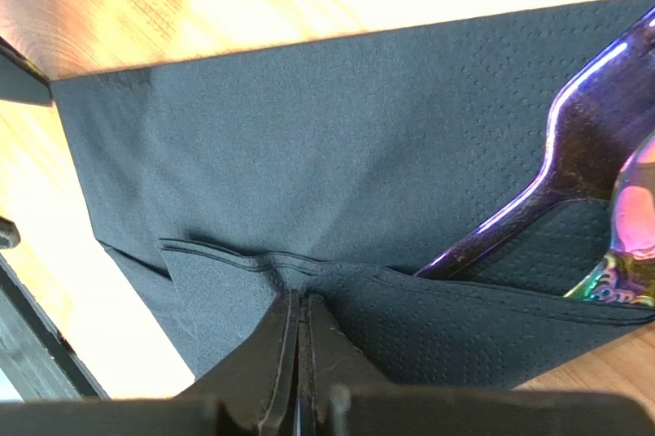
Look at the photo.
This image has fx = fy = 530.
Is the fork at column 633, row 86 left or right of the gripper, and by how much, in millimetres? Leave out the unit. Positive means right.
52
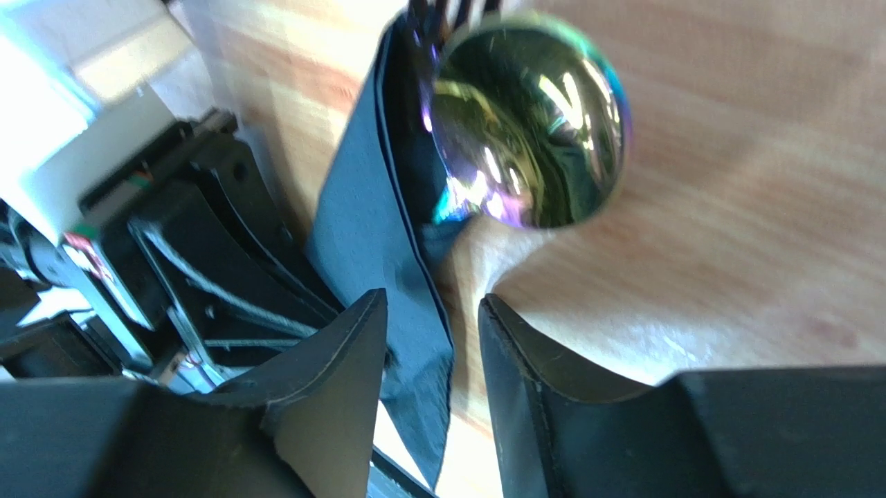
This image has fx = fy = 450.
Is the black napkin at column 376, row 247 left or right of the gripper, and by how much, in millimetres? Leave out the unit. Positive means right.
-21
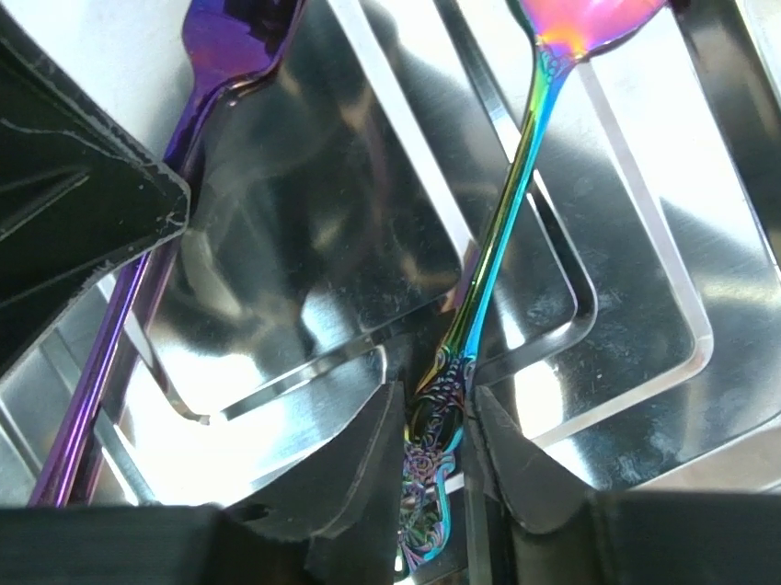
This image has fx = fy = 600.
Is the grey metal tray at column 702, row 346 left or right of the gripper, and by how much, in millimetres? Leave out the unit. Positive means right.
70
